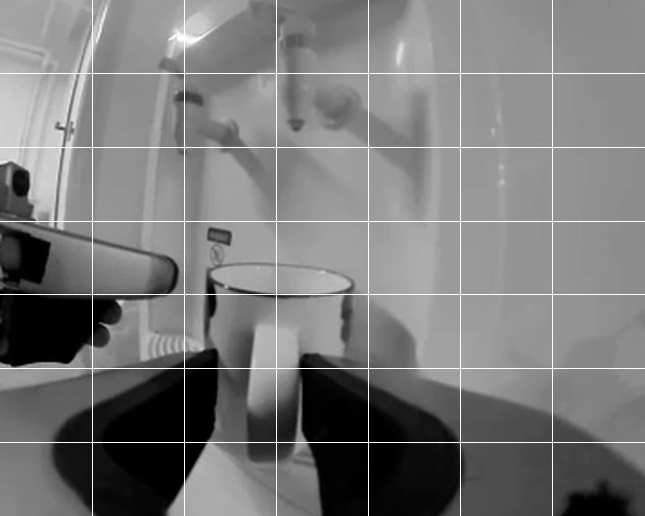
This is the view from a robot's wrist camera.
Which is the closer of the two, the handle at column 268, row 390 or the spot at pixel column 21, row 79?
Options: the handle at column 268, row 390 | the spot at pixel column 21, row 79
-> the handle at column 268, row 390
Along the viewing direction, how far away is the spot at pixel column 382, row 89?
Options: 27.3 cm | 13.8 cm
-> 13.8 cm
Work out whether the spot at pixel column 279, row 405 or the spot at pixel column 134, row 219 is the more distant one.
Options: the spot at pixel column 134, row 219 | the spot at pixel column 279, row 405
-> the spot at pixel column 134, row 219
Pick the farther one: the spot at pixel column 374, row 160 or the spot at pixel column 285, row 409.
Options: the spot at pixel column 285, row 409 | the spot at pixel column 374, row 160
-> the spot at pixel column 374, row 160
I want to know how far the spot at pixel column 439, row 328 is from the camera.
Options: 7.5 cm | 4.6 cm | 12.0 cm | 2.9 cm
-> 12.0 cm
